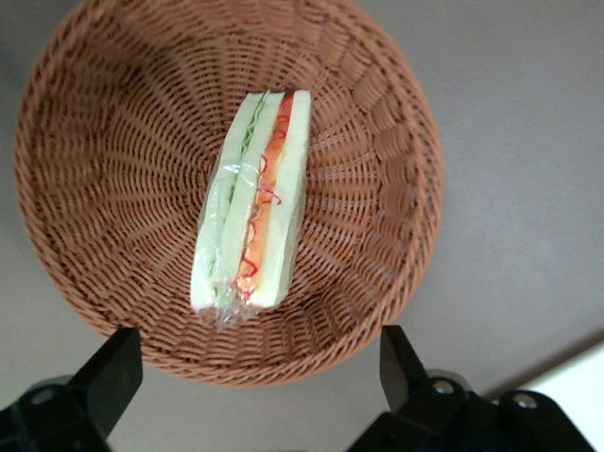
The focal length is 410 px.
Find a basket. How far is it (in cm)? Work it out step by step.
Position in the image: (102, 101)
Endpoints: (15, 171), (442, 171)
Apparent span = 442 − 15 = 427 px
Actual span ≈ 28.9 cm
Distance from the camera = focal length × actual span ÷ apparent span = 410 × 28.9 ÷ 427 = 27.7 cm
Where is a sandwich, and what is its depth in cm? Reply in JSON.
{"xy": [253, 203], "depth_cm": 22.6}
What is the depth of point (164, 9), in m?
0.265
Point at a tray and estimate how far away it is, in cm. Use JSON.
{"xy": [601, 378], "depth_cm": 33.8}
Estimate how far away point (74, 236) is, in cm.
31.1
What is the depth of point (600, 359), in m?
0.335
